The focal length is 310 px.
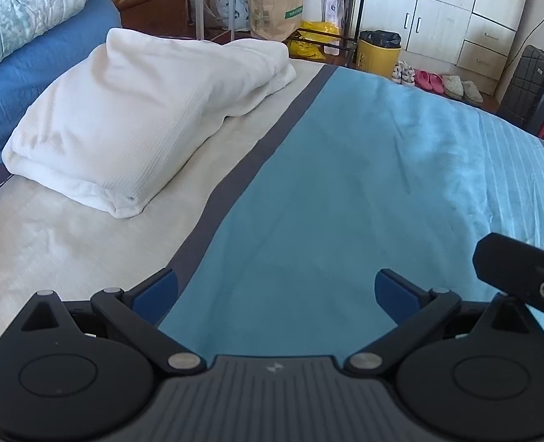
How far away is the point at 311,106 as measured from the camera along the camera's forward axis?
441mm

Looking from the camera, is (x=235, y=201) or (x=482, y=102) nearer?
(x=235, y=201)

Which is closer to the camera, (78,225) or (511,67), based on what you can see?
(78,225)

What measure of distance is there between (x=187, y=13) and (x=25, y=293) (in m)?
1.232

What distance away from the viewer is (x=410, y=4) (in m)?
1.264

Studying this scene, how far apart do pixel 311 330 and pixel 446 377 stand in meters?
0.189

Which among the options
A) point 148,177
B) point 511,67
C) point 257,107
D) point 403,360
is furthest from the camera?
point 511,67

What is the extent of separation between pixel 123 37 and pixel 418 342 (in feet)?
1.883

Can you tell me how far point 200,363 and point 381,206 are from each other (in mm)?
290

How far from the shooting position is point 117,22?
466mm

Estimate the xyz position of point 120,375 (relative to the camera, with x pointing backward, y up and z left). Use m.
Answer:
(-0.057, -0.035, 0.033)

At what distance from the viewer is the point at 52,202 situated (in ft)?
1.007

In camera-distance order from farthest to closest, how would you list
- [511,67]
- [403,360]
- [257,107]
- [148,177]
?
[511,67], [257,107], [148,177], [403,360]

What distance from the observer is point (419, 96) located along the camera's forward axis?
0.497 m

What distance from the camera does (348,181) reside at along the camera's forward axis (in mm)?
339

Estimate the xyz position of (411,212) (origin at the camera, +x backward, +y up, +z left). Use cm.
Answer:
(-31.3, 0.8, -15.1)

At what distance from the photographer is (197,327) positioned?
23.3 cm

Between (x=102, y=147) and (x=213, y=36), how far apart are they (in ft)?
4.381

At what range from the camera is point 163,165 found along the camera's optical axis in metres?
0.316

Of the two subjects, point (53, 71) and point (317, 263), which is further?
point (53, 71)

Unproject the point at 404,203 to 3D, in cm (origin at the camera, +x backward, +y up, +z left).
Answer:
(-32.1, 1.9, -14.6)

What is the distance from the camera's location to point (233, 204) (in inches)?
12.22

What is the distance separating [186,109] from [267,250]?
0.195 meters
